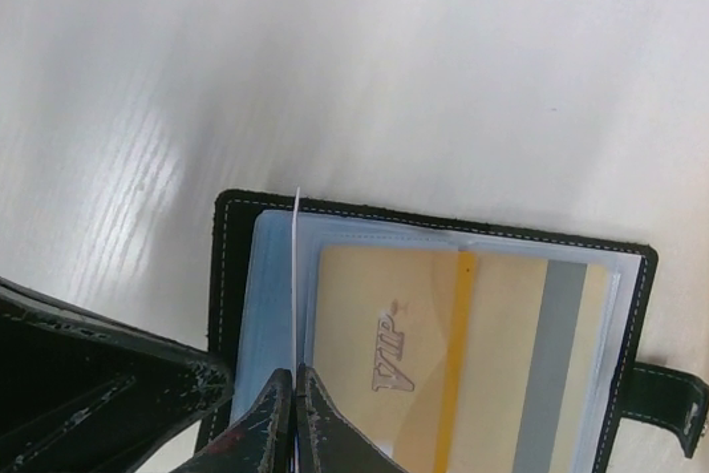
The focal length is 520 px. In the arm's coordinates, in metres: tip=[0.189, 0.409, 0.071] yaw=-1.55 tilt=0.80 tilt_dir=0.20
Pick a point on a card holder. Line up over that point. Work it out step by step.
Card holder: at (664, 397)
Where the gripper would land: (312, 361)
Error right in the image ≈ 0.120 m
Error up in the image ≈ -0.011 m
Image right, in the arm's axes = (cos(yaw), sin(yaw)) = (cos(-1.55), sin(-1.55)) = (0.021, -1.000)
Image up, in the arm's axes = (-sin(yaw), cos(yaw)) = (1.000, 0.021)
Move = error right × image right + error up × image up = 0.120 × (0.021, -1.000) + (-0.011) × (1.000, 0.021) = (-0.008, -0.120) m
Goal = tip + move = (0.189, 0.409) + (-0.008, -0.120) = (0.181, 0.289) m
Length of the move = √((-0.008)² + (-0.120)²) = 0.120 m
Already lined up (within 0.02 m)? 0.120 ≥ 0.02, so no
